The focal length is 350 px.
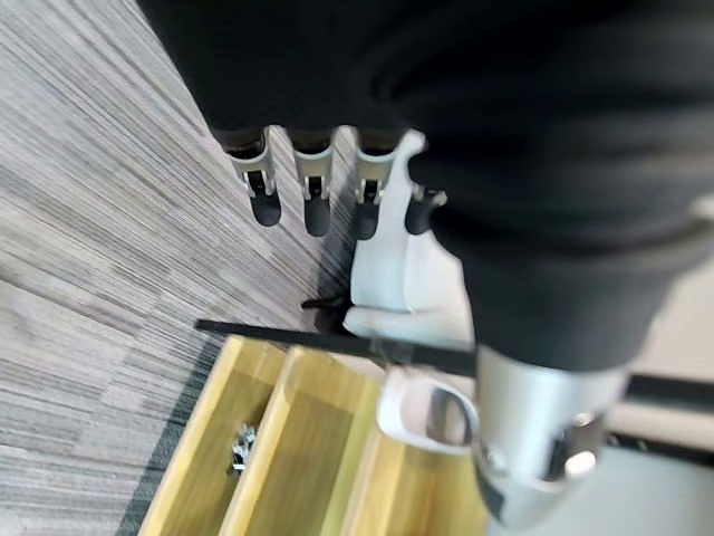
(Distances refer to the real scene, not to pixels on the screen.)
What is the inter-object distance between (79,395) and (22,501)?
0.529ft

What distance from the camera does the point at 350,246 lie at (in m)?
1.066

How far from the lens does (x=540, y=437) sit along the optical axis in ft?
0.224

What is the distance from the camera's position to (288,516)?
0.525 m

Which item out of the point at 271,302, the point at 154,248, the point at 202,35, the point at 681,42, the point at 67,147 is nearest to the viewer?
the point at 681,42

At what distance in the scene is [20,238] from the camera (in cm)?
48.9

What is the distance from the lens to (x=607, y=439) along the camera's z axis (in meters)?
0.472

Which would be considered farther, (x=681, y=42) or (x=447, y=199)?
(x=447, y=199)

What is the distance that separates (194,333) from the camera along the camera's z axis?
0.696m

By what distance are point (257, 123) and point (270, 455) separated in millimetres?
517

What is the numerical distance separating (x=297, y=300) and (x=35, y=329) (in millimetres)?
507

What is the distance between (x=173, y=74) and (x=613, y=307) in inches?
32.52

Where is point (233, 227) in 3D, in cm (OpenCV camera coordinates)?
(-28.9, -13.6, 75.7)

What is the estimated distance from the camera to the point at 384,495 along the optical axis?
0.436 metres

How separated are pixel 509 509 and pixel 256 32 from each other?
116 millimetres

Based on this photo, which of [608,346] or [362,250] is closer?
[608,346]

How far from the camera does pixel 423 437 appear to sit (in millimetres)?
444

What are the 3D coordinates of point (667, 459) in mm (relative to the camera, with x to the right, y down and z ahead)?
(376, 211, 426)

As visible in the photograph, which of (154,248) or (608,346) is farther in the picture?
(154,248)

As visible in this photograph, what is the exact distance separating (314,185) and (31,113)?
60.2 cm

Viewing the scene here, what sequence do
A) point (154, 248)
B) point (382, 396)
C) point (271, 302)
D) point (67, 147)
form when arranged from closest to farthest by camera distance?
1. point (382, 396)
2. point (67, 147)
3. point (154, 248)
4. point (271, 302)

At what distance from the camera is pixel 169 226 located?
651 millimetres

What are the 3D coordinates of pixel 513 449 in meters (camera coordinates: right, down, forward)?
(0.031, 0.034, 0.073)
